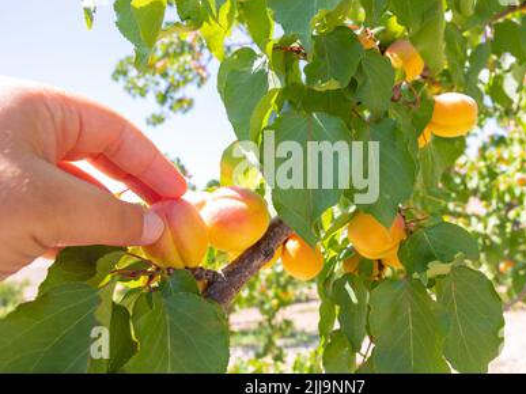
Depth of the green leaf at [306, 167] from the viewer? 556mm.
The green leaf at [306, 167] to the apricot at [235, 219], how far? 90mm.
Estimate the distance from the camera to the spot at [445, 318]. 615mm.
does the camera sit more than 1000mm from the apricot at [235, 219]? No.
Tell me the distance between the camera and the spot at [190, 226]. 608mm.
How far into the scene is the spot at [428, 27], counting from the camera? 698mm.
